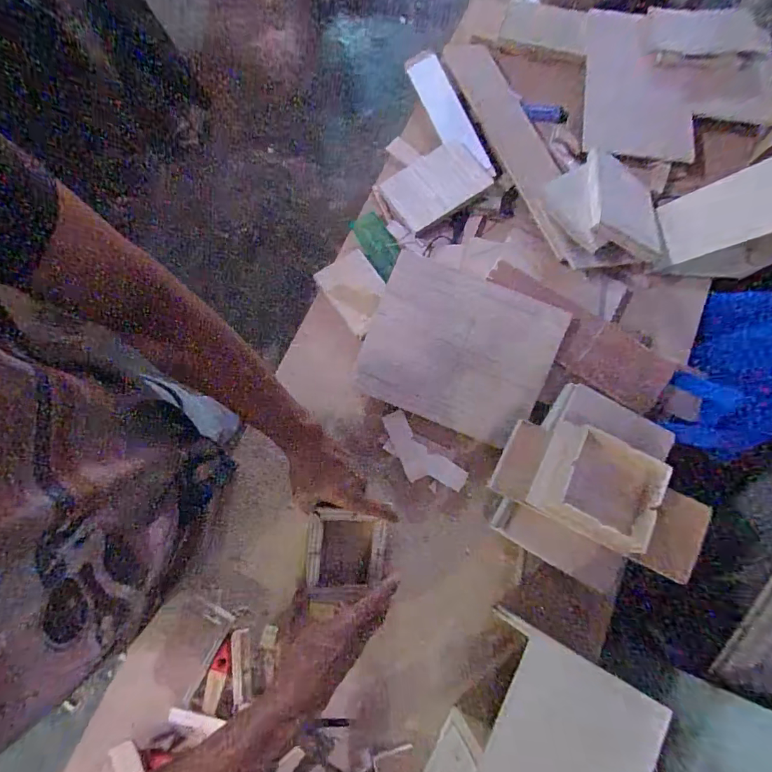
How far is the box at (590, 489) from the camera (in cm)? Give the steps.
Opposite edges: (541, 458), (657, 516)
Physical size ~ 15.0 cm
Apparent size = sqrt((657 - 541)**2 + (516 - 458)**2) = 130 px
Focal length ~ 440 px
Depth = focal length * physical size / apparent size = 440 * 15.0 / 130 = 50.8 cm
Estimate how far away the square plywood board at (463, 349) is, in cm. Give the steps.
Opposite edges: (373, 314), (545, 384)
Physical size ~ 25.5 cm
Apparent size = sqrt((545 - 373)**2 + (384 - 314)**2) = 186 px
Depth = focal length * physical size / apparent size = 440 * 25.5 / 186 = 60.3 cm
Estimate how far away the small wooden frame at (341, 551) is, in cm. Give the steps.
Opposite edges: (335, 509), (335, 606)
Physical size ~ 12.2 cm
Apparent size = 606 - 509 = 97 px
Depth = focal length * physical size / apparent size = 440 * 12.2 / 97 = 55.3 cm
